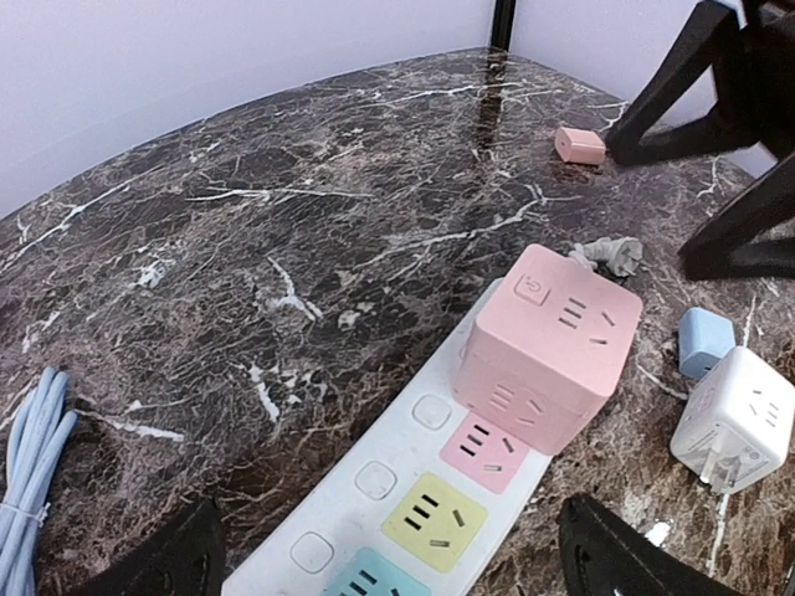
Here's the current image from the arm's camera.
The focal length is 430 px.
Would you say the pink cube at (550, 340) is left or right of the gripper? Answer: right
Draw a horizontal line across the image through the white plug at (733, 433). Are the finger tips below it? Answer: yes
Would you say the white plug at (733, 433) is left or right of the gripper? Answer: right
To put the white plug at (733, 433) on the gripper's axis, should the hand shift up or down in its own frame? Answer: down
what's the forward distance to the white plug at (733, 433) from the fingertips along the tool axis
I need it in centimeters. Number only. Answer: 5.6
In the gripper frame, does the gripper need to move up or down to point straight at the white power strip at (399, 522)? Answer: down
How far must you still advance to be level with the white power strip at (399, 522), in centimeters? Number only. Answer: 4.6
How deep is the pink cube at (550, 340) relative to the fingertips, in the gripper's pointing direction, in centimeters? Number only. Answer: 6.8
